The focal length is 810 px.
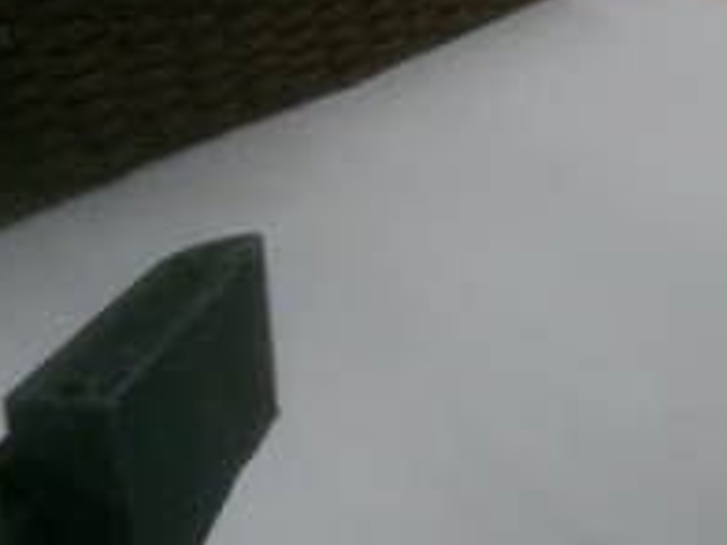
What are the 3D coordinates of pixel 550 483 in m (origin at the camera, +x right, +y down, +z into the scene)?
(0.054, 0.061, 0.230)

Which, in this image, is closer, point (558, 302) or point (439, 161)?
point (558, 302)

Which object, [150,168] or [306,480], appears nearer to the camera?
[306,480]

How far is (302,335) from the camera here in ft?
0.961

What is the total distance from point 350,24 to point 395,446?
0.830ft

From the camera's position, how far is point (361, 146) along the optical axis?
388 millimetres

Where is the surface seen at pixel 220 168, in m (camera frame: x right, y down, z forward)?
(-0.064, -0.049, 0.389)

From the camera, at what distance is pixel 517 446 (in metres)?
0.242

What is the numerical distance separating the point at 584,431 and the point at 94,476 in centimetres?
19.4

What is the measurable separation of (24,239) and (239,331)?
0.297 meters

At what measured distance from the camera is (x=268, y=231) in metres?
0.344

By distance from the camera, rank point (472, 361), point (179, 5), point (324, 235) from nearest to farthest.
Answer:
1. point (472, 361)
2. point (324, 235)
3. point (179, 5)

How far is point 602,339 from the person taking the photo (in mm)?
270

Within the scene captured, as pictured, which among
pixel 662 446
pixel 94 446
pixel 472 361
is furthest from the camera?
pixel 472 361

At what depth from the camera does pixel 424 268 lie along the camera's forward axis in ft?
1.025

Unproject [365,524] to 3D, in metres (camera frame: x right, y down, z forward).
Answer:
(0.002, 0.069, 0.230)

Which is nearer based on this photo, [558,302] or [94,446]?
[94,446]

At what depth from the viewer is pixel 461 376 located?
267mm

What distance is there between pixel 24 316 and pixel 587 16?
35.1 cm

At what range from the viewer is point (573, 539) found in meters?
0.216

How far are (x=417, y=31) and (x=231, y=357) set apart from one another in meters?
0.392

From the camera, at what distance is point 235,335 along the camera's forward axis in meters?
0.093

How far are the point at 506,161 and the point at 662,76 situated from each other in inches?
4.63
